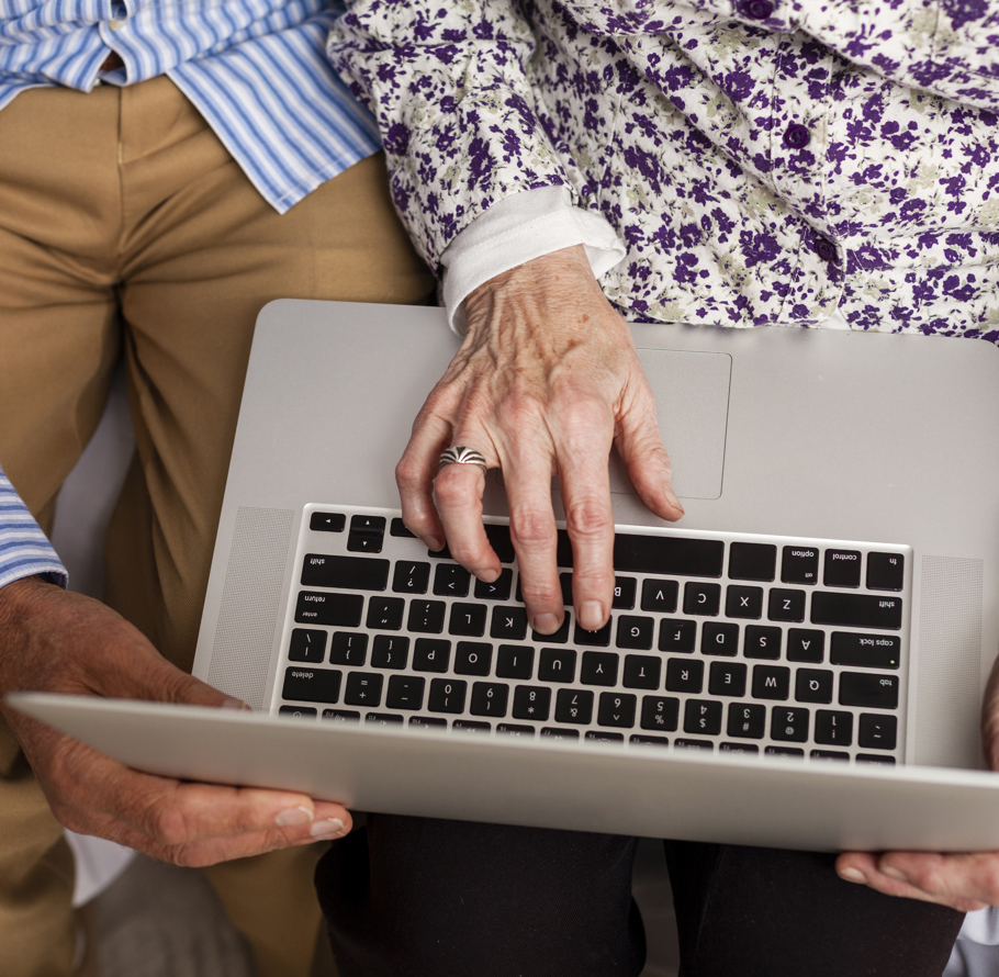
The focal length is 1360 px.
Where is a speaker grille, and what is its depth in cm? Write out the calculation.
Location: (949, 662)
Edge pixels: (946, 765), (951, 557)
Apparent span = sqrt((951 - 946)**2 + (765 - 557)**2) = 208 px
Physical span ~ 8.7 cm
Distance = focal length * physical span / apparent span = 1360 * 8.7 / 208 = 56.9 cm
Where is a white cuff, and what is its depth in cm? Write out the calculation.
Location: (522, 242)
Edge pixels: (445, 270), (601, 215)
Apparent span = sqrt((601 - 445)**2 + (270 - 215)**2) = 165 px
Physical span ~ 8.0 cm
Distance = focal length * physical span / apparent span = 1360 * 8.0 / 165 = 65.9 cm
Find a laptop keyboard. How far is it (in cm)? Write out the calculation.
Location: (617, 677)
Edge pixels: (288, 625), (907, 655)
Apparent span = sqrt((907 - 288)**2 + (655 - 625)**2) = 620 px
Physical span ~ 26.8 cm
Distance = focal length * physical span / apparent span = 1360 * 26.8 / 620 = 58.8 cm
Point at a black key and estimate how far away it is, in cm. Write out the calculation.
Location: (668, 554)
Edge pixels: (614, 551), (724, 559)
Apparent span = sqrt((724 - 614)**2 + (559 - 551)**2) = 110 px
Physical span ~ 4.8 cm
Distance = focal length * physical span / apparent span = 1360 * 4.8 / 110 = 59.3 cm
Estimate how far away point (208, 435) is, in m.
0.700
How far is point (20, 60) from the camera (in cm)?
71.5
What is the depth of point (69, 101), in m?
0.722
